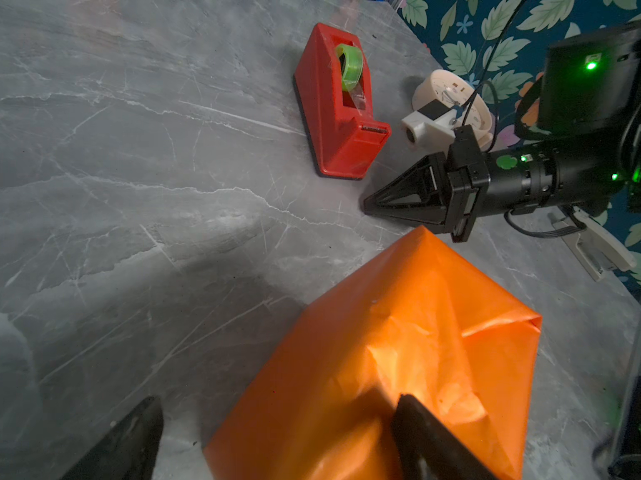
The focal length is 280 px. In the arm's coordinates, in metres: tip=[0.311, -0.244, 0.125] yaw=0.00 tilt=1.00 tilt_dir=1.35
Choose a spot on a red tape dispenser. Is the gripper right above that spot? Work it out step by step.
Red tape dispenser: at (348, 138)
Going straight down, the gripper lands at: (222, 414)
Gap right in the image ≈ 0.093 m
Gap up in the image ≈ 0.223 m
Image right, in the arm's axes = (cos(yaw), sin(yaw)) = (cos(0.00), sin(0.00)) = (1.000, 0.000)
Image up, in the arm's axes = (-sin(yaw), cos(yaw)) = (0.000, 1.000)
Move = gap right × image right + gap up × image up = 0.093 × (1.000, 0.000) + 0.223 × (0.000, 1.000) = (0.093, 0.223) m
New position = tip + move = (0.311, -0.244) + (0.093, 0.223) = (0.404, -0.021) m
Distance to move = √(0.093² + 0.223²) = 0.242 m
Lined up (within 0.02 m)? 0.242 ≥ 0.02, so no
